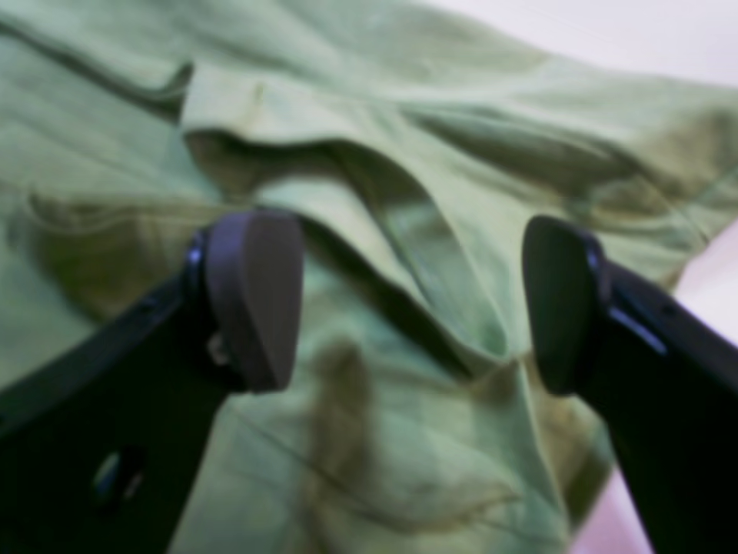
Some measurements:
point (130,335) distance from lens: 6.9 cm
depth separation point (545,267) to point (709,219): 4.6 cm
point (555,35) depth estimate: 17.3 cm
distance camera to point (366,504): 12.1 cm
Euclidean point (709,219)–point (626,334): 10.3 cm
direct distance point (130,335)–point (545,267): 7.7 cm
point (555,270) depth value: 8.3 cm
point (555,270) / point (555,35) distance: 14.3 cm
